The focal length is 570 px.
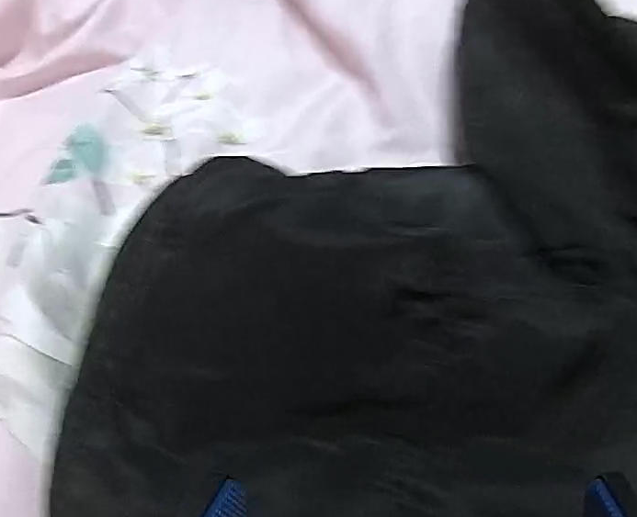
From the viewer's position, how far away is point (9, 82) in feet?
1.141

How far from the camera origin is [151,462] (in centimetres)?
14.7

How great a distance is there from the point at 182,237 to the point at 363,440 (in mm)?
86

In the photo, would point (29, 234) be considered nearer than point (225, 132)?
Yes

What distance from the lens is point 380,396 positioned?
15.7 centimetres

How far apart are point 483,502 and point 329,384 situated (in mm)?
55

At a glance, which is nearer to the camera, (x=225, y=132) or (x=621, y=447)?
(x=621, y=447)

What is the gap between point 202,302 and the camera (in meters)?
0.172

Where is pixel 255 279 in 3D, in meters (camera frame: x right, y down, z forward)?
(-0.019, 0.006, 0.169)

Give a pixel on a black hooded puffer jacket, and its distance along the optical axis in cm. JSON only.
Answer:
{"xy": [517, 350], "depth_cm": 16.1}

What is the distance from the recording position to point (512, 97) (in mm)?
262

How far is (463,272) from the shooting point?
169 mm

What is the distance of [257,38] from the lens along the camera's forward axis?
0.384 m

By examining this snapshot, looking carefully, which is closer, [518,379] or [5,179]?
[518,379]

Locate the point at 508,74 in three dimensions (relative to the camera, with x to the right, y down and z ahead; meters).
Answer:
(0.093, -0.097, 0.269)

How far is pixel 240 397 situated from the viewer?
16.1 cm

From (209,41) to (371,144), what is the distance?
14.7 centimetres

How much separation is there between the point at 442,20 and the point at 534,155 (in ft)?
0.609
